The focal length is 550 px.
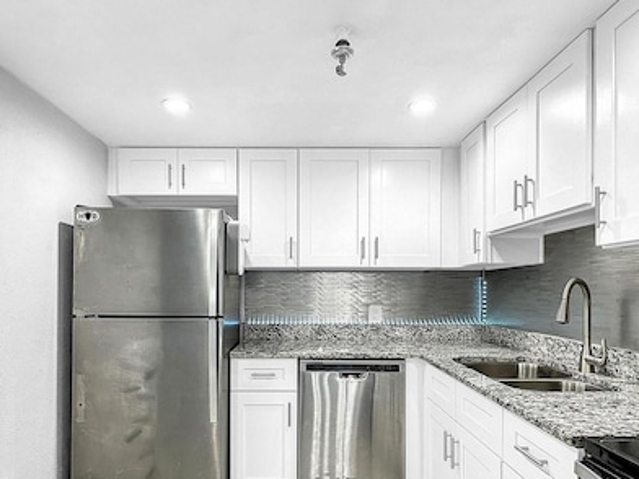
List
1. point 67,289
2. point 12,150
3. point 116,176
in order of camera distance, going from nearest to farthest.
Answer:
point 12,150 → point 67,289 → point 116,176

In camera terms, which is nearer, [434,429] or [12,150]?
[12,150]

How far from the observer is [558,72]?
7.31 feet

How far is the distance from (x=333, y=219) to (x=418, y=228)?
1.85ft

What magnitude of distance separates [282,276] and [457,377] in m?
1.80

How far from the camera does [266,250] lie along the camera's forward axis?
3.59 meters

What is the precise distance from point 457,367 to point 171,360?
1.47 meters

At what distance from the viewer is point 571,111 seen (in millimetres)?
2120

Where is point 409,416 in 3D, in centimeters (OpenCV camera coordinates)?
(54, 105, 317)

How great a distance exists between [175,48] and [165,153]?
150 cm

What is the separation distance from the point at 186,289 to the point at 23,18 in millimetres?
1426

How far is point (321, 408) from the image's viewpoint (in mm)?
3152

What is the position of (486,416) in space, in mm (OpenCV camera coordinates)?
(629, 670, 2028)

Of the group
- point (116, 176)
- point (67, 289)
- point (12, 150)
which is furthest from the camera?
point (116, 176)

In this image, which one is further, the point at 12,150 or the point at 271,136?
the point at 271,136

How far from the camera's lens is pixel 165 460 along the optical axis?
2.79m

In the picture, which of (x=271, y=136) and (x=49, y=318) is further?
(x=271, y=136)

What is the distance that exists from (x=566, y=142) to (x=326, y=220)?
1.74 meters

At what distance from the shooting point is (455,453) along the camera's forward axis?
2.43m

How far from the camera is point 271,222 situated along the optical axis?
3.62m

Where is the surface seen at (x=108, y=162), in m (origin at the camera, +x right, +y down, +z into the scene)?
(-1.39, -0.50, 3.59)

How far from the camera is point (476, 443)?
84.0 inches

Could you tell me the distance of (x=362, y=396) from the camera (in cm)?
316
